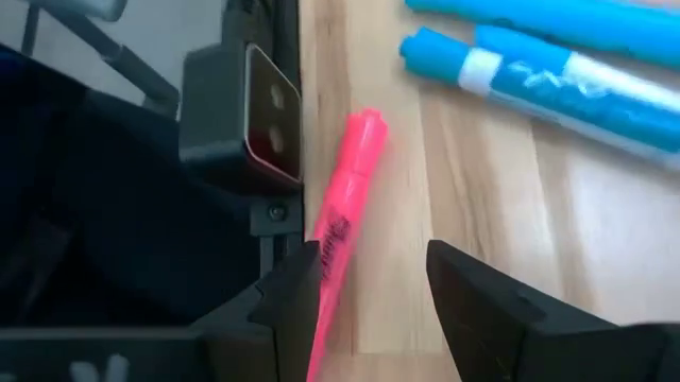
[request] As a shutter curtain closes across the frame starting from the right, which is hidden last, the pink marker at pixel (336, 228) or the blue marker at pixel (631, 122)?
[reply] the pink marker
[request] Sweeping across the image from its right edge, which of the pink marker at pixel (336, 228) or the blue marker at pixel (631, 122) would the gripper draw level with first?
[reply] the blue marker
